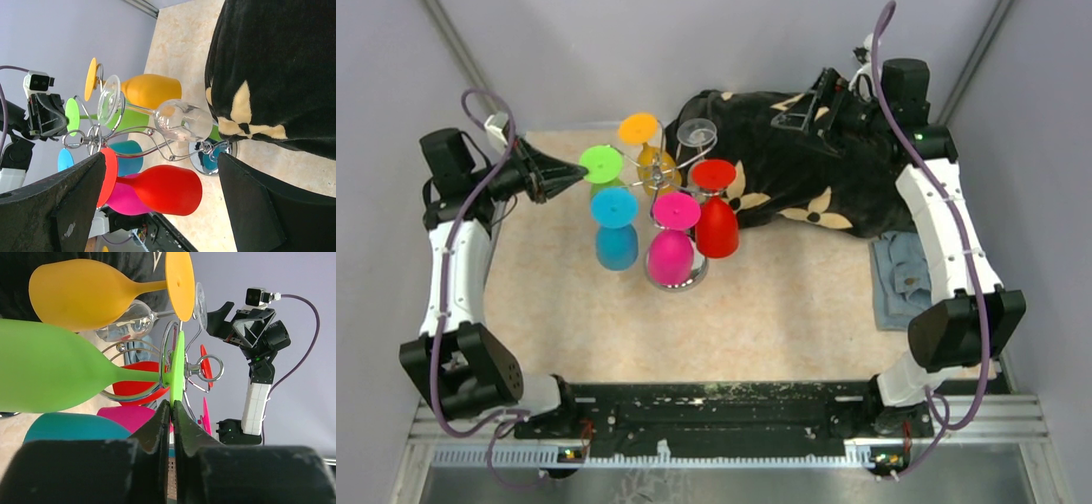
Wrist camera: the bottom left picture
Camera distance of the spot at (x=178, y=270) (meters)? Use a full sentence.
Measured from the camera, the spot at (x=178, y=270) is 0.189 m away.
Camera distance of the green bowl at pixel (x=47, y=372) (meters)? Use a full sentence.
Measured from the camera, the green bowl at pixel (x=47, y=372) is 0.135 m away.
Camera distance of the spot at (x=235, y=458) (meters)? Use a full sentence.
Measured from the camera, the spot at (x=235, y=458) is 0.032 m away.
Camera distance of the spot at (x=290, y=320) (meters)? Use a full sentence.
Measured from the camera, the spot at (x=290, y=320) is 0.828 m away.
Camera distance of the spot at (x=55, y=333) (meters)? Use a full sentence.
Measured from the camera, the spot at (x=55, y=333) is 0.142 m away.
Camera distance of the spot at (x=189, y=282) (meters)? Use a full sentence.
Measured from the camera, the spot at (x=189, y=282) is 0.216 m away.
